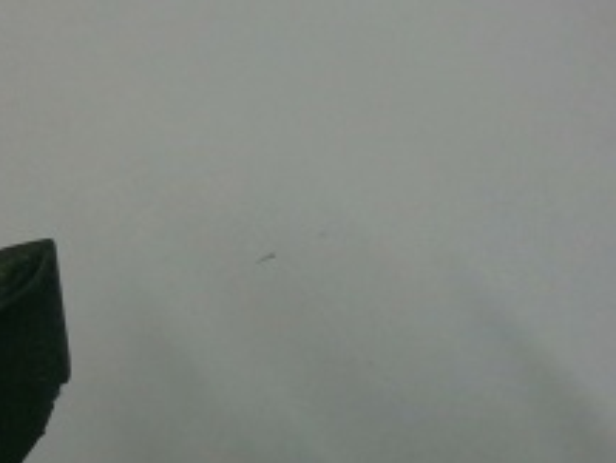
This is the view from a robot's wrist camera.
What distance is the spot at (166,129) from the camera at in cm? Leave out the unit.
20.6

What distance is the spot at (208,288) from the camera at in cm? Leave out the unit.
17.3

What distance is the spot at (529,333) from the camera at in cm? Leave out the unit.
17.6

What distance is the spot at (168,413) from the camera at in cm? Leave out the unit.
15.1

